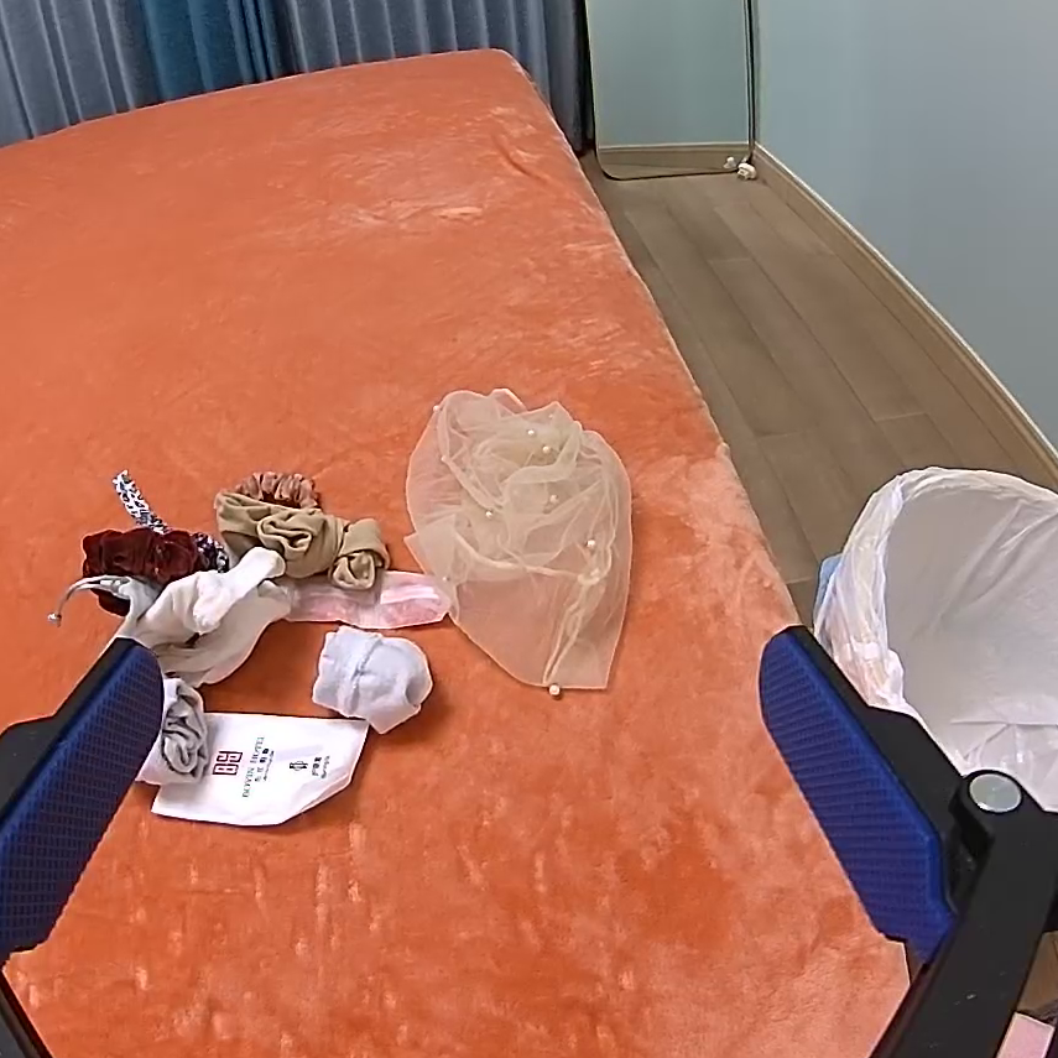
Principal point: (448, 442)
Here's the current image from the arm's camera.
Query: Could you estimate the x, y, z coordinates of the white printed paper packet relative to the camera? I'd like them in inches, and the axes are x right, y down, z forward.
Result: (-3.8, 7.1, 14.1)
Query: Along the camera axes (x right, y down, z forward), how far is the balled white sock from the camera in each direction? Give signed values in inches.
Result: (-1.6, 5.1, 14.3)
